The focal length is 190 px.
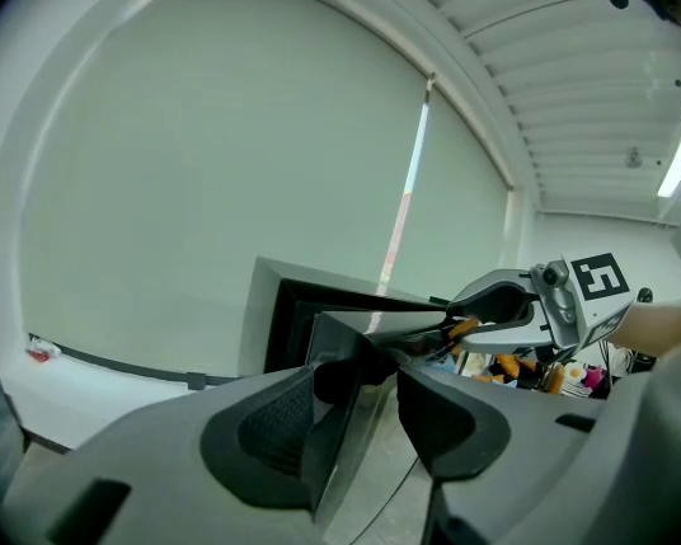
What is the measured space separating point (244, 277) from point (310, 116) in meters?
0.742

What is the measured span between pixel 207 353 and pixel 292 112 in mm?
1077

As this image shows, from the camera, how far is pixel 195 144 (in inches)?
20.84

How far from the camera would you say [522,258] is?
1779mm

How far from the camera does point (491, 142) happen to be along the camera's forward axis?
1334 millimetres

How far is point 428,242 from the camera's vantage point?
1.170 metres

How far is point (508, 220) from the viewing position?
183.1 cm

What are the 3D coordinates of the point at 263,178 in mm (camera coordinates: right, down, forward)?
(-299, -363, 676)

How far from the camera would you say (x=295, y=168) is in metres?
0.723

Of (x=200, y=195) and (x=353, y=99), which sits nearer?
(x=200, y=195)

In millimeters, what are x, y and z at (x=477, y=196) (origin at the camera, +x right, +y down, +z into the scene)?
(1202, -681, 1409)

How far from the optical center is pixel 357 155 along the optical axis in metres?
0.840

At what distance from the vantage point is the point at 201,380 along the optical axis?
695mm

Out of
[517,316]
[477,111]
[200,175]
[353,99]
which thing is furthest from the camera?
[477,111]

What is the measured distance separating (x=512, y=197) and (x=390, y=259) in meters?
2.202

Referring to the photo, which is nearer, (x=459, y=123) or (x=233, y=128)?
(x=233, y=128)

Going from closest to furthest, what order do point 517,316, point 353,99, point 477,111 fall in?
point 517,316 → point 353,99 → point 477,111

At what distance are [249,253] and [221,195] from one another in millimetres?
242

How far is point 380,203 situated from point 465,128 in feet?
4.107

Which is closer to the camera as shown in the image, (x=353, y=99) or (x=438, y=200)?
(x=353, y=99)

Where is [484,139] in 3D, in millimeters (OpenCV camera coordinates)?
(1338, -1264, 1314)

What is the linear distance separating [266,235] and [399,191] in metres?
0.743

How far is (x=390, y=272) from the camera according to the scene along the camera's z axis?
105.6cm
